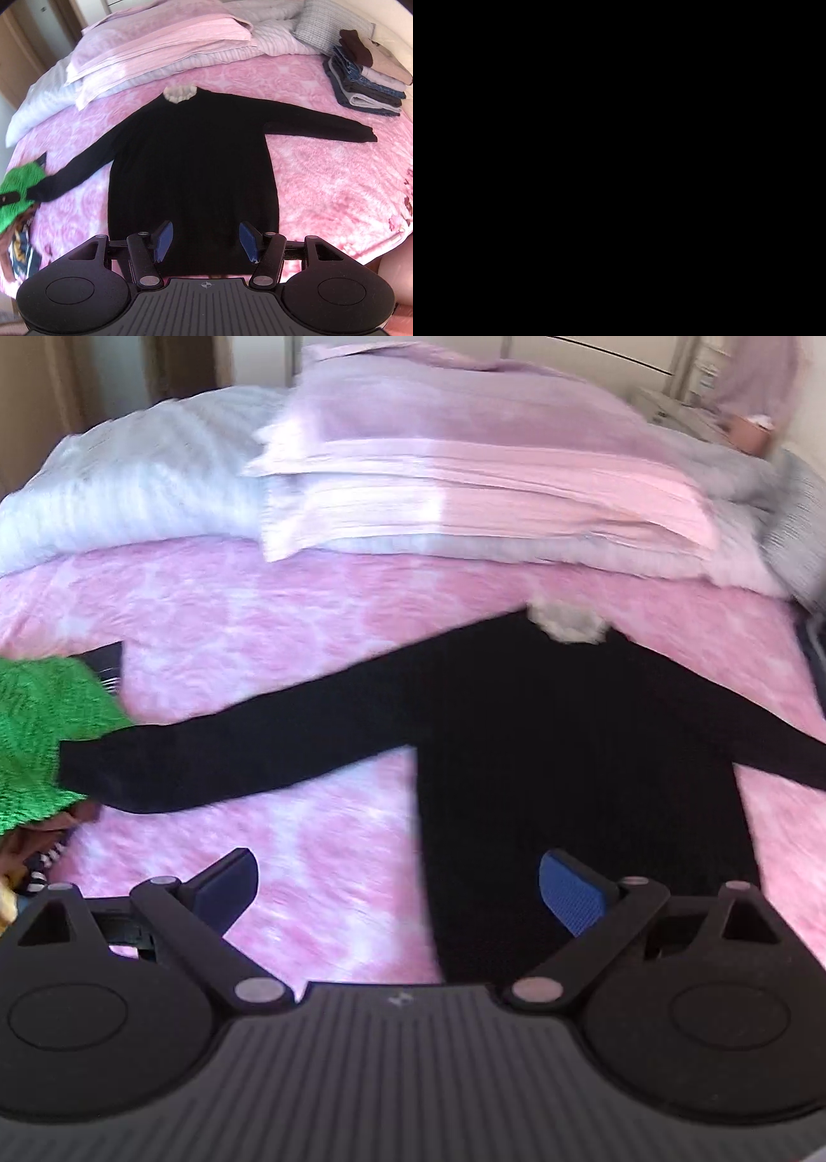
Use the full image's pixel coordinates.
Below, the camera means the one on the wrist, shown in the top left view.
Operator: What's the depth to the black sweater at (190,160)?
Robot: Approximately 47.4 centimeters.
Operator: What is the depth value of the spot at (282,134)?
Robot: Looks like 50.1 centimeters.
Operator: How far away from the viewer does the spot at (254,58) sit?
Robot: Approximately 67.4 centimeters.
